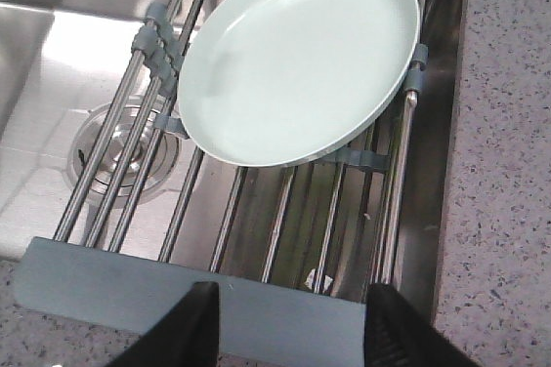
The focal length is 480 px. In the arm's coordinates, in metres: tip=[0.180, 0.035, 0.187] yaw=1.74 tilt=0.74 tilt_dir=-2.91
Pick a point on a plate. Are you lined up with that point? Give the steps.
Plate: at (296, 66)
Spot straight below the gripper: (300, 343)
Offset right in the image ≈ -0.006 m
Offset up in the image ≈ 0.207 m
Image right, in the arm's axes = (cos(yaw), sin(yaw)) = (cos(1.74), sin(1.74)) = (-0.168, 0.986)
Image up, in the arm's axes = (-sin(yaw), cos(yaw)) = (-0.986, -0.168)
Move = offset right × image right + offset up × image up = -0.006 × (-0.168, 0.986) + 0.207 × (-0.986, -0.168) = (-0.203, -0.041) m
Goal = tip + move = (0.180, 0.035) + (-0.203, -0.041) = (-0.023, -0.006) m
Length of the move = √((-0.203)² + (-0.041)²) = 0.207 m
Lined up (within 0.02 m)? 0.207 ≥ 0.02, so no
